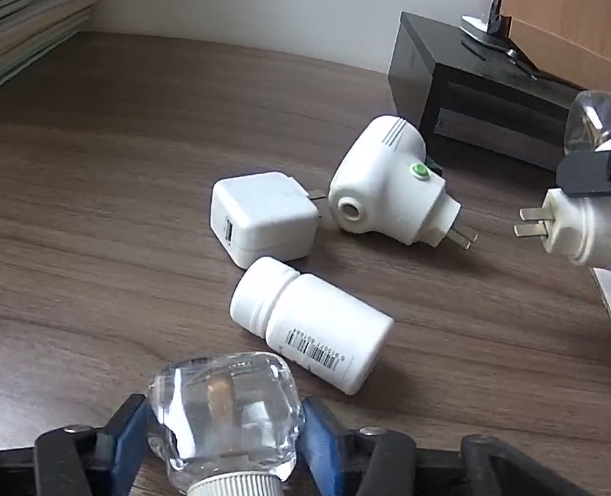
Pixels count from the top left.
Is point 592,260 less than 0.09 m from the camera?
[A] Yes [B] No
[B]
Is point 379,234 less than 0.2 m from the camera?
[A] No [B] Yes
[A]
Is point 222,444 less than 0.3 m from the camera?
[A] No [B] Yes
[B]
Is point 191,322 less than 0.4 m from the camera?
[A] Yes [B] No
[A]
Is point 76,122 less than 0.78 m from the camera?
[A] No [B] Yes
[B]
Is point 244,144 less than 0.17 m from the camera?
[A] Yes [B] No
[B]
